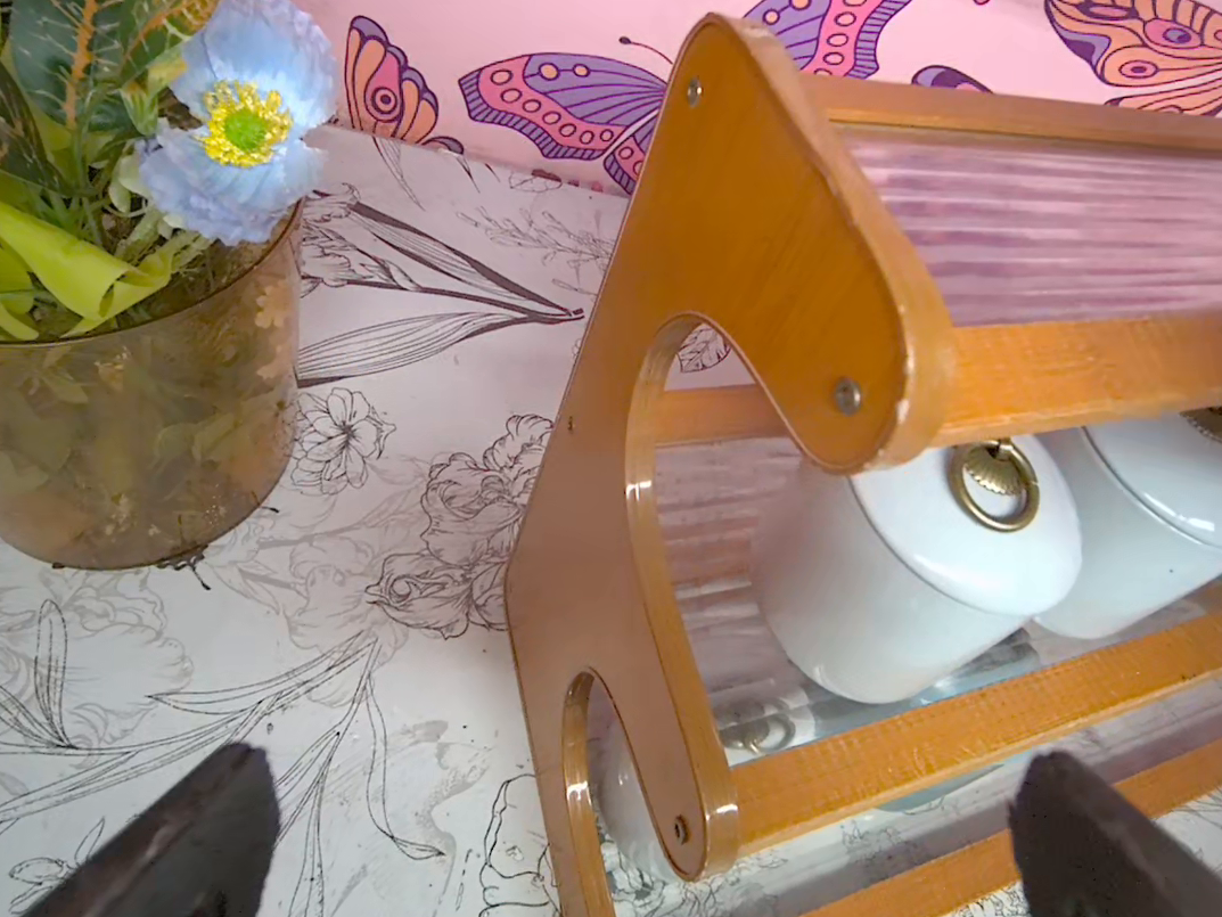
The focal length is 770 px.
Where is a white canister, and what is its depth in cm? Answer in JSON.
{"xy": [909, 563], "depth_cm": 19.8}
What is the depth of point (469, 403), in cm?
46.1
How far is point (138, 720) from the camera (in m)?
0.322
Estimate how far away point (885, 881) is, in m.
0.354
